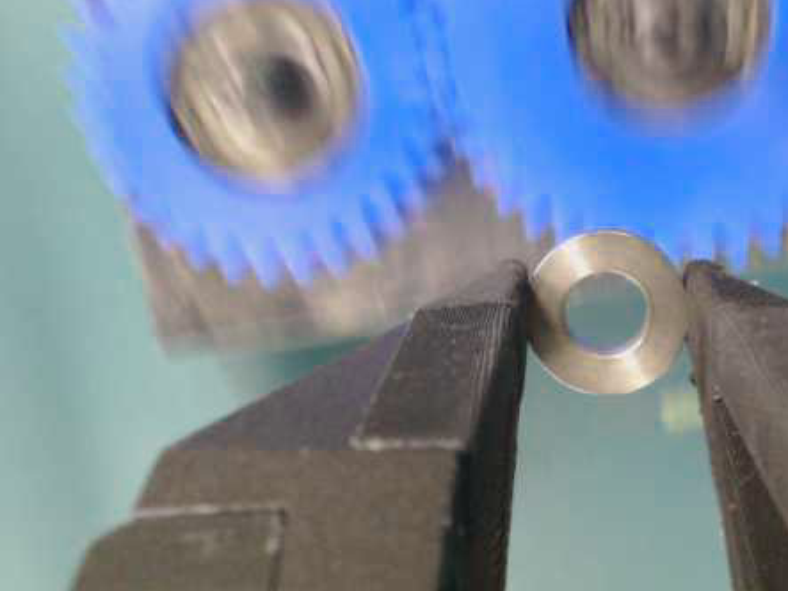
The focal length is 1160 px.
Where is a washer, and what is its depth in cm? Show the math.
Position in the image: (630, 367)
Opposite edges: (607, 230), (607, 394)
Apparent span = 394 − 230 = 164 px
Real span ≈ 2.3 cm
Depth = focal length × real span ÷ apparent span = 1160 × 2.3 ÷ 164 = 16.3 cm
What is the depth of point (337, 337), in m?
0.268
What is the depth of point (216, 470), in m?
0.085
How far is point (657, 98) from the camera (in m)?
0.207
